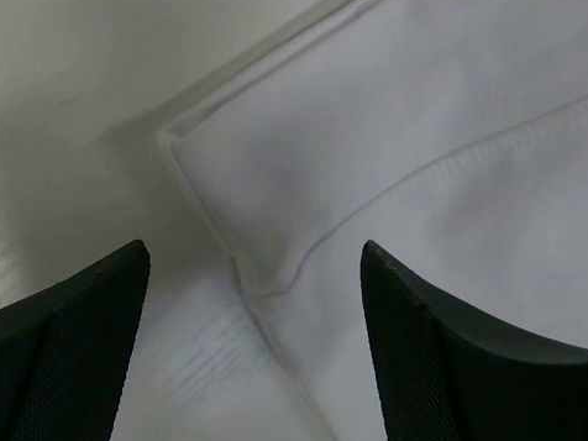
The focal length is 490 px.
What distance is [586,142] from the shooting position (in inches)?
9.40

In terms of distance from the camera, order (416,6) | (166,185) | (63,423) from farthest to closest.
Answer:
(416,6) → (166,185) → (63,423)

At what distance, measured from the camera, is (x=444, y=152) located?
0.206 meters

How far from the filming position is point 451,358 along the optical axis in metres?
0.075

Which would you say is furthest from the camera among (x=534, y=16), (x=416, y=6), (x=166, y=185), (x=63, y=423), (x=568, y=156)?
(x=568, y=156)

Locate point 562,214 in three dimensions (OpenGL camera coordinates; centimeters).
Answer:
(13.0, 0.3, -24.0)

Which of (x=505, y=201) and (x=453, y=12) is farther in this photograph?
(x=505, y=201)

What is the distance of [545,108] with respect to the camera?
0.225 meters

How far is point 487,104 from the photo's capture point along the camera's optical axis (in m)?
0.211

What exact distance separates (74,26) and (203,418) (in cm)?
14.2

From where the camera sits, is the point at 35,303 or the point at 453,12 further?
the point at 453,12

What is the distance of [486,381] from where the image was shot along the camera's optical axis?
0.063m

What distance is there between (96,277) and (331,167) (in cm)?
10.2

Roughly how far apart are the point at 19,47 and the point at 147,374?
4.52 inches

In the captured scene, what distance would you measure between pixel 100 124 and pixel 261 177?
0.058m

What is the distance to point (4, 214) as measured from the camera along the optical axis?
0.471ft

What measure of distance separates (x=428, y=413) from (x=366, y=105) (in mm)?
128

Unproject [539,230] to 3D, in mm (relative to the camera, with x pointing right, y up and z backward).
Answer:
(116, -4, -235)

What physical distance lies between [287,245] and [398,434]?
8.9cm

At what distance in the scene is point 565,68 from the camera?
0.738 feet

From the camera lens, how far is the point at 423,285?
10.9cm

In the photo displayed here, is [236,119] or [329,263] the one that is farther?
[329,263]

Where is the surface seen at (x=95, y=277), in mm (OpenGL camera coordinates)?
(-46, -13, -110)
